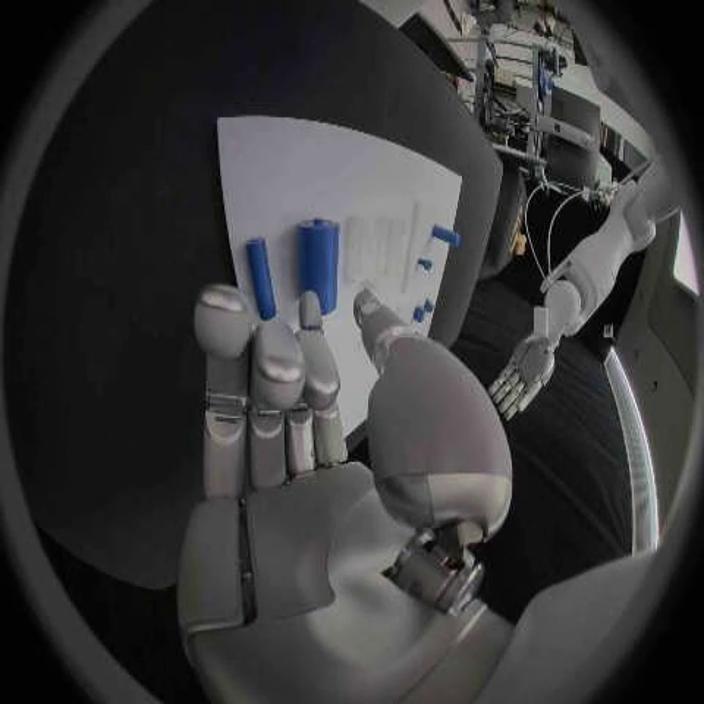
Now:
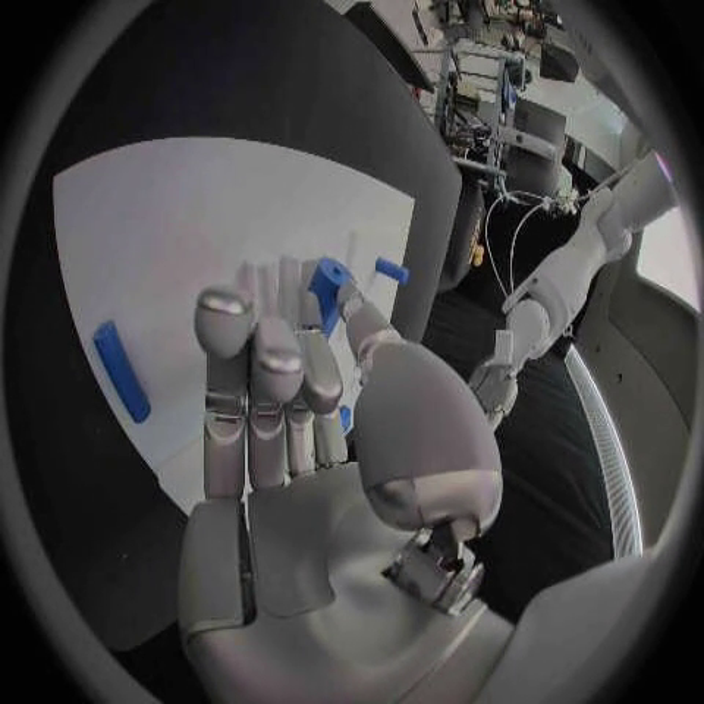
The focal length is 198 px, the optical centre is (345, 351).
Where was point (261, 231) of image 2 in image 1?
[360, 189]
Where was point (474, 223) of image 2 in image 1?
[516, 209]
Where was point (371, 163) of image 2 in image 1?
[429, 149]
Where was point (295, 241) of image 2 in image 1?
[380, 201]
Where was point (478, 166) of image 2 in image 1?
[518, 153]
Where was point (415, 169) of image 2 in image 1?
[461, 154]
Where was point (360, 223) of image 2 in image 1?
[421, 195]
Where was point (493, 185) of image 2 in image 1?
[533, 173]
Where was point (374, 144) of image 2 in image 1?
[431, 134]
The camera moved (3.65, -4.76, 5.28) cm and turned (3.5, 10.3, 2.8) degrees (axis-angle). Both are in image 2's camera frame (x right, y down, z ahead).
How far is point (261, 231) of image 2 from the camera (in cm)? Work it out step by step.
Match in image 1: (360, 189)
Lens distortion: too large to triangulate
Depth ≈ 12.1 cm
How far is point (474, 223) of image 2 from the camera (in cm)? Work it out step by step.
Match in image 1: (516, 209)
Lens distortion: too large to triangulate
Depth ≈ 114.2 cm
